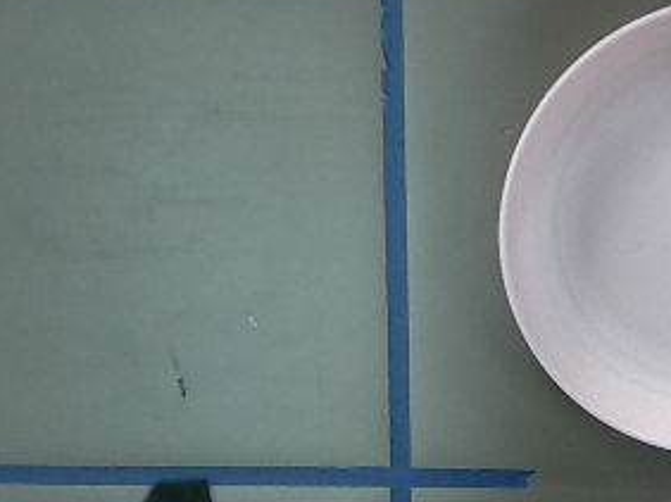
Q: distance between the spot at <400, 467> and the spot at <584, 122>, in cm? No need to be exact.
approx. 18 centimeters

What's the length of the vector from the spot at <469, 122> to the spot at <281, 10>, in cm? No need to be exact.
approx. 9 centimeters

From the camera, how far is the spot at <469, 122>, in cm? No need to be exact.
approx. 48 centimeters

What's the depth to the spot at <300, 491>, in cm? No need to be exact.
approx. 53 centimeters

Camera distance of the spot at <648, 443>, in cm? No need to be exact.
approx. 50 centimeters

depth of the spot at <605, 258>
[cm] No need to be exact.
approx. 48 centimeters

